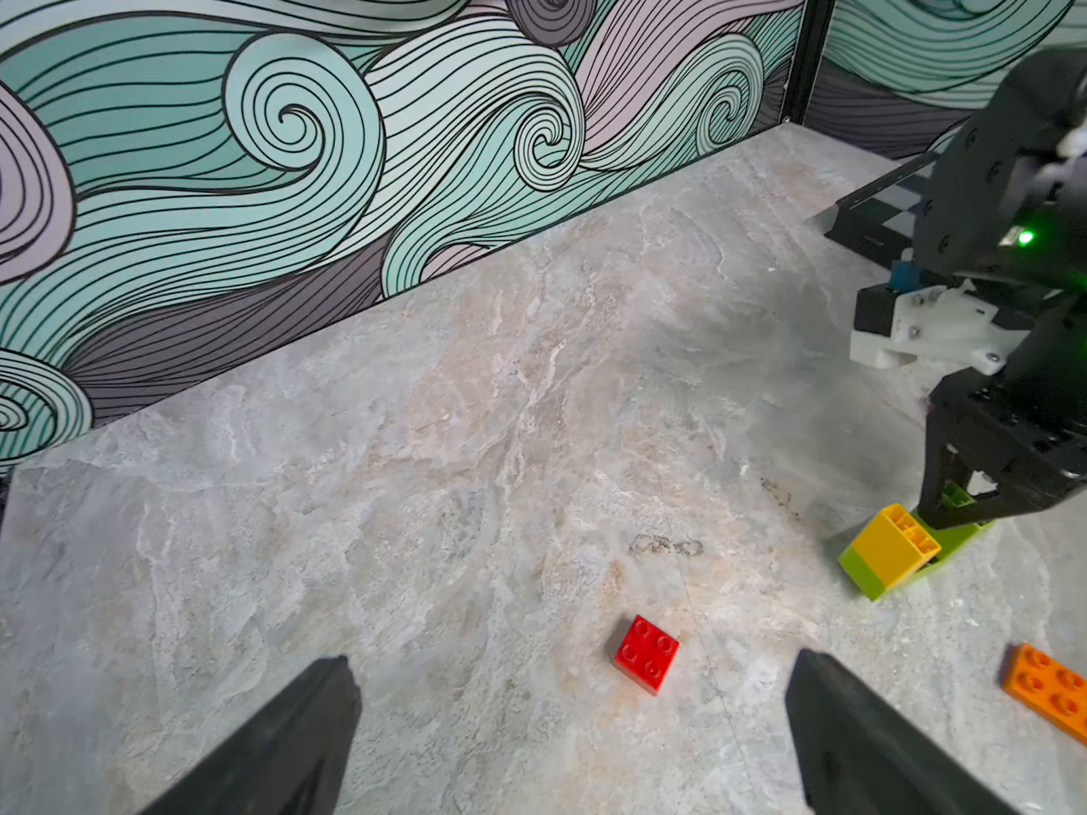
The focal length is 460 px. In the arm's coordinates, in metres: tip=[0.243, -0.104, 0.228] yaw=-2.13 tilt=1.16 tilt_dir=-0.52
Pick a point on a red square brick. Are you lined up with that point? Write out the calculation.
Red square brick: at (647, 652)
Spot straight below the gripper: (606, 766)
Offset right in the image ≈ 0.028 m
Offset up in the image ≈ 0.054 m
Image right, in the arm's axes = (cos(yaw), sin(yaw)) = (cos(-2.13), sin(-2.13)) = (-0.531, -0.848)
Image up, in the arm's axes = (-sin(yaw), cos(yaw)) = (0.848, -0.531)
Move = offset right × image right + offset up × image up = 0.028 × (-0.531, -0.848) + 0.054 × (0.848, -0.531) = (0.031, -0.052) m
Target = tip + move = (0.243, -0.104) + (0.031, -0.052) = (0.274, -0.156) m
Length of the move = √(0.031² + (-0.052)²) = 0.061 m
Lined up (within 0.02 m)? 0.061 ≥ 0.02, so no
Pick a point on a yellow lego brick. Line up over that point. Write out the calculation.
Yellow lego brick: at (891, 547)
Spot straight below the gripper: (606, 766)
Offset right in the image ≈ 0.184 m
Offset up in the image ≈ 0.098 m
Image right, in the arm's axes = (cos(yaw), sin(yaw)) = (cos(-2.13), sin(-2.13)) = (-0.531, -0.848)
Image up, in the arm's axes = (-sin(yaw), cos(yaw)) = (0.848, -0.531)
Move = offset right × image right + offset up × image up = 0.184 × (-0.531, -0.848) + 0.098 × (0.848, -0.531) = (-0.015, -0.208) m
Target = tip + move = (0.243, -0.104) + (-0.015, -0.208) = (0.228, -0.312) m
Length of the move = √((-0.015)² + (-0.208)²) = 0.209 m
Already lined up (within 0.02 m)? 0.209 ≥ 0.02, so no
